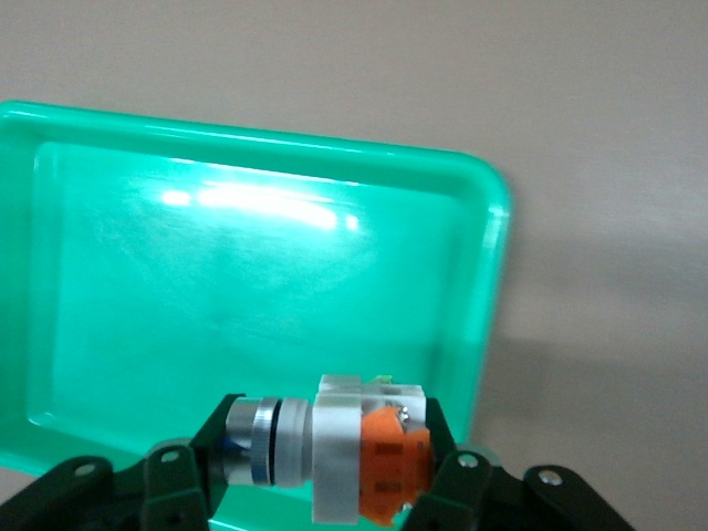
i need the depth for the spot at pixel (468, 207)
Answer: 24.0cm.
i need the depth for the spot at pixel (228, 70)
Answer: 26.4cm.
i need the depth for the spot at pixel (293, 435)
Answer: 12.4cm.
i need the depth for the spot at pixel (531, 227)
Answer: 24.1cm.
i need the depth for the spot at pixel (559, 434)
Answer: 24.9cm.
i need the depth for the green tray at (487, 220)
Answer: 22.3cm.
